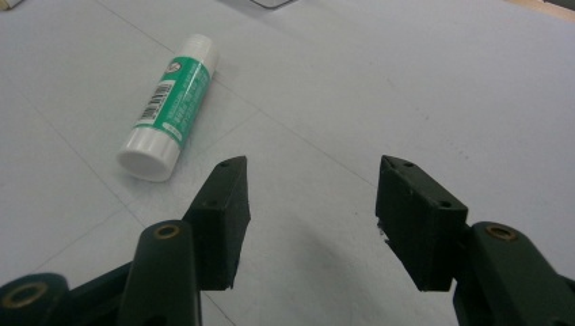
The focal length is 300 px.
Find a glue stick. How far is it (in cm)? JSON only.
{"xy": [168, 107], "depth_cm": 14.5}
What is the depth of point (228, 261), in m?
0.077
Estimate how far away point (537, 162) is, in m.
0.175
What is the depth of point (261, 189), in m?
0.151
